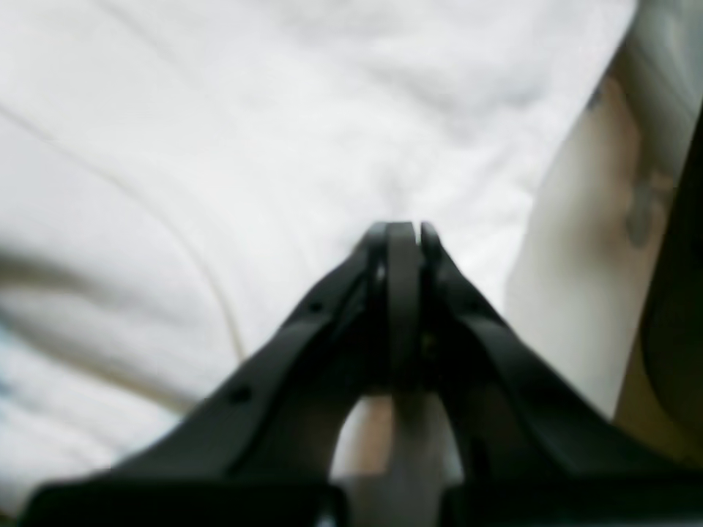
what is distance of point (179,127) to the camera
Tell me briefly.
Point (179,127) appears at a camera distance of 0.120 m.
What's the depth to point (423,71)? Answer in a sentence.
The distance from the camera to point (423,71) comes out to 0.136 m.
Which has the lower depth value, point (281,192) or point (491,453)? Use a full sentence.
In this photo, of point (281,192) and point (491,453), the one closer to the camera is point (491,453).
What distance is point (604,92) from the camera at? Tell me briefly.
Looking through the camera, point (604,92) is about 0.166 m away.
Tell me which of point (277,126) and point (575,102) sits nearer to the lens. Use a full sentence.
Of point (277,126) and point (575,102), nearest the camera position is point (277,126).
Point (281,192) from point (575,102), distance? Use a full sentence.
The actual distance between point (281,192) and point (575,102) is close to 0.124 m.
Please estimate how far point (179,127) lies from point (604,92). Use a full sentence.
The actual distance between point (179,127) and point (604,92) is close to 0.172 m.
